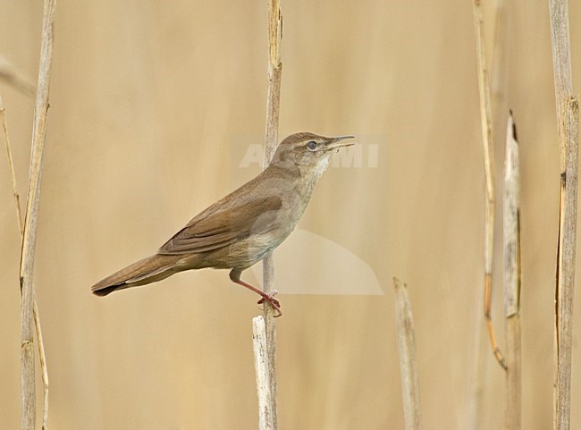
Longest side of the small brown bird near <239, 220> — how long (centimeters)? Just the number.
14
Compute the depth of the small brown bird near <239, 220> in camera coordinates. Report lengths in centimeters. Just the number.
52
